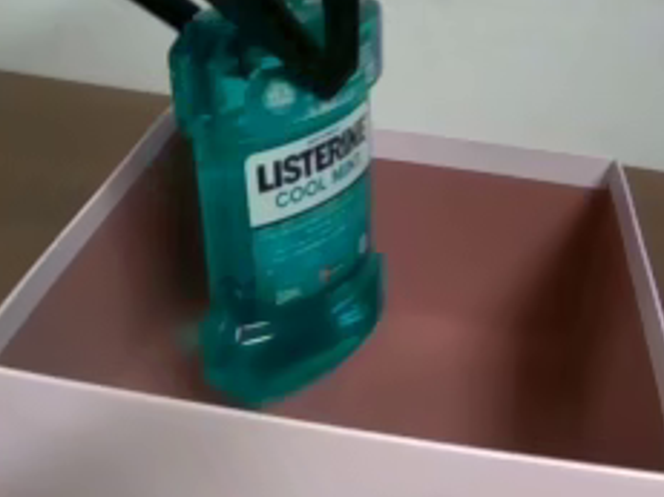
Q1. how far away is point 306,326 from the camera in this shot
A. 21.9 inches
B. 12.7 inches
A1. B. 12.7 inches

Q2. How far from the camera would you say point 533,50 is?
A. 23.2 inches
B. 38.8 inches
A2. A. 23.2 inches

Q3. What's the distance from my viewpoint to point 343,211?
A. 12.2 inches
B. 6.0 inches
A3. A. 12.2 inches

Q4. Could you figure out which of point 185,1 and point 165,305 is farther away?
A. point 185,1
B. point 165,305
A4. B. point 165,305

Q5. How far do you reckon point 165,305 is from point 35,360?
A. 10.2 inches
B. 4.7 inches
A5. B. 4.7 inches

Q6. Would you say point 35,360 lies more than 20 inches from where the camera is?
A. Yes
B. No
A6. B. No

Q7. what's the real distance point 533,50 to point 306,326
A. 13.3 inches
B. 7.1 inches
C. 3.8 inches
D. 2.0 inches
A7. A. 13.3 inches

Q8. Estimate how far point 280,472 lies from point 343,211 in the physical scene.
A. 3.7 inches
B. 7.0 inches
A8. A. 3.7 inches

